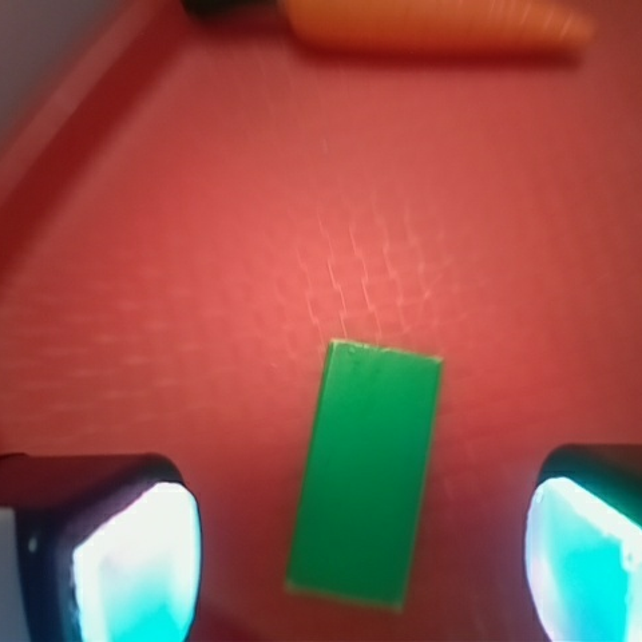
1. I'm curious how wide the green block is. I need it in mm. Digits only.
31
2. Which is nearer to the camera, would you say: the toy carrot or the green block?
green block
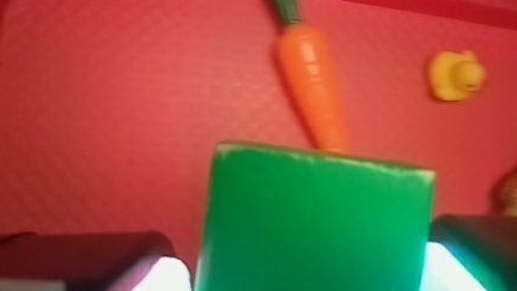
3. I'm curious how wide the duck is. I need it in mm. Digits only.
35
